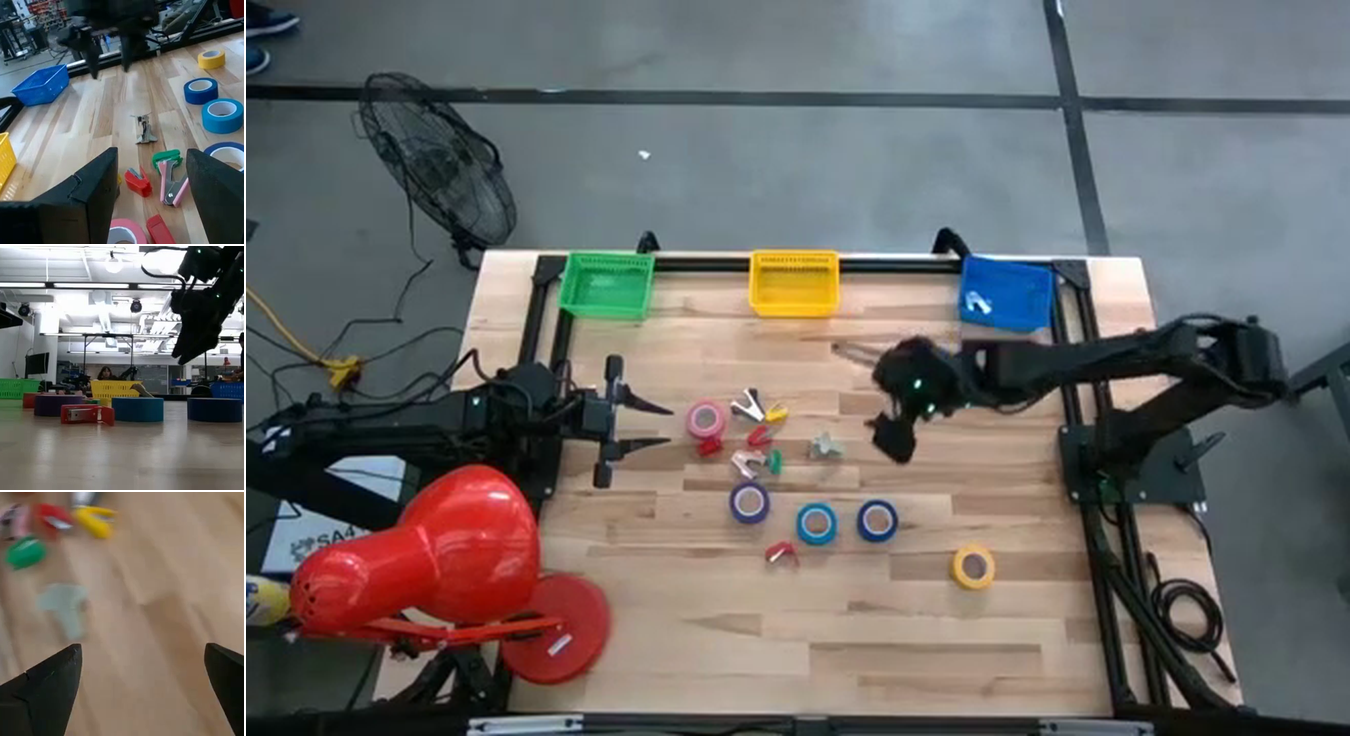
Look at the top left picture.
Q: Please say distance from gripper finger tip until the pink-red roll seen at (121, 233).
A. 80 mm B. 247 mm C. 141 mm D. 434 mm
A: C. 141 mm
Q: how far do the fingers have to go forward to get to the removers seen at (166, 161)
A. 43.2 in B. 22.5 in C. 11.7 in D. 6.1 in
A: D. 6.1 in
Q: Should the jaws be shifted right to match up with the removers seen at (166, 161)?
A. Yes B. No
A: A. Yes
